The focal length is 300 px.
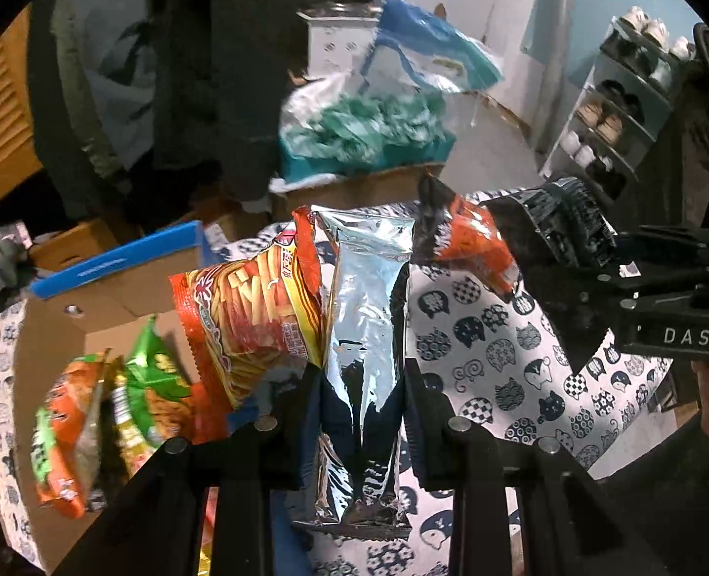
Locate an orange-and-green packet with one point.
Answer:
[62,442]

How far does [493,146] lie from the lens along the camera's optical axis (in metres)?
1.214

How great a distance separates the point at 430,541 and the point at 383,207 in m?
0.369

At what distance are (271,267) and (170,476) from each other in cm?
8.6

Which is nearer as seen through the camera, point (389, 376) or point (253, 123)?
point (389, 376)

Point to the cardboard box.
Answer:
(115, 301)

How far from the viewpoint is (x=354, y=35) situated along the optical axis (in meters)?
0.517

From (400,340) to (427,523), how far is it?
0.208m

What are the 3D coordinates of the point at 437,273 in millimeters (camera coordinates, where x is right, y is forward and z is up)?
(99, 354, 17)

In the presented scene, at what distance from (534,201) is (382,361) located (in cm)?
11.1

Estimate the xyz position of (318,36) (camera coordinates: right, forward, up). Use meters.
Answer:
(-0.083, 0.497, 0.556)

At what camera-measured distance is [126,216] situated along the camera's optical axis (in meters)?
0.639

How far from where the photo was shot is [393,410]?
0.100 meters

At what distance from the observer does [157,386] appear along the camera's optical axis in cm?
20.0

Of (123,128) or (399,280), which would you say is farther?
(123,128)

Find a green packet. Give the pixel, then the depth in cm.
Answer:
[157, 379], 20.6 cm

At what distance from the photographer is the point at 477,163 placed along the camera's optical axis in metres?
1.117

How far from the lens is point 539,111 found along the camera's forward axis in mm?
1129

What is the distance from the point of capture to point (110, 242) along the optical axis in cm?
59.7
